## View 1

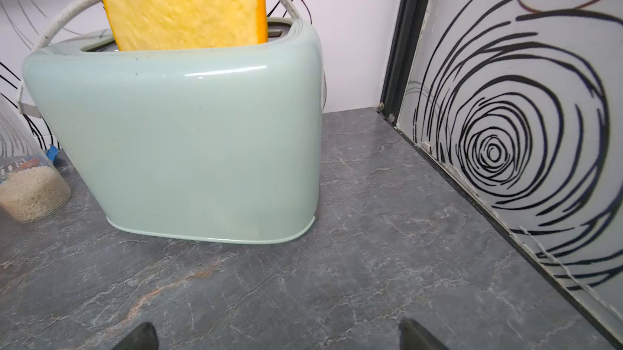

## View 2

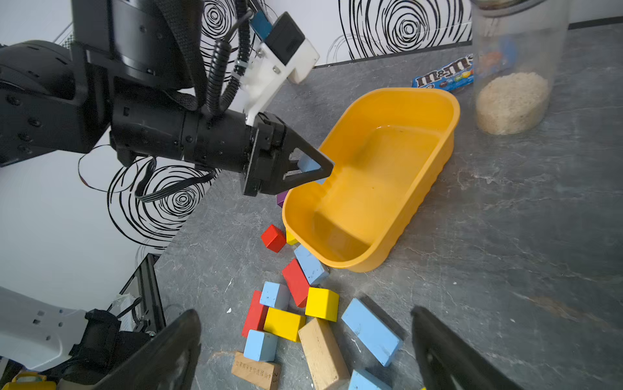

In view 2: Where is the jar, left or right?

Right

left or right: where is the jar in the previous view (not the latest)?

Left

